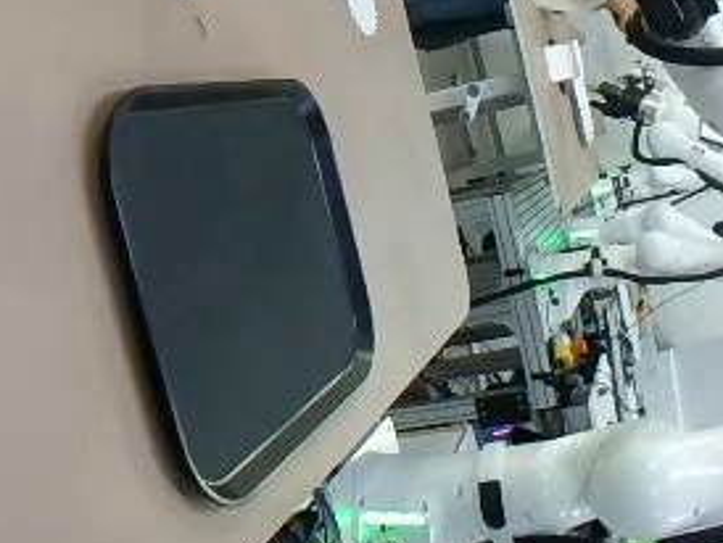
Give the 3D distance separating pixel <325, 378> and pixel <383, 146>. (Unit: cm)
I get 34 centimeters.
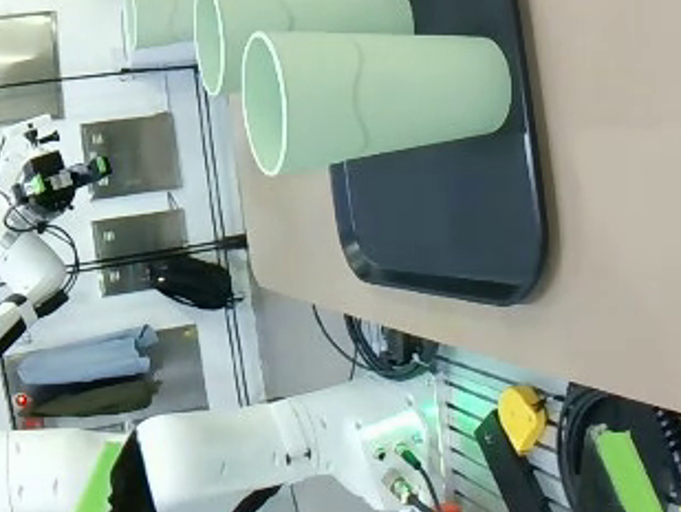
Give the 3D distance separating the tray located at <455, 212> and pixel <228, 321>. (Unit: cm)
I get 381 centimeters.
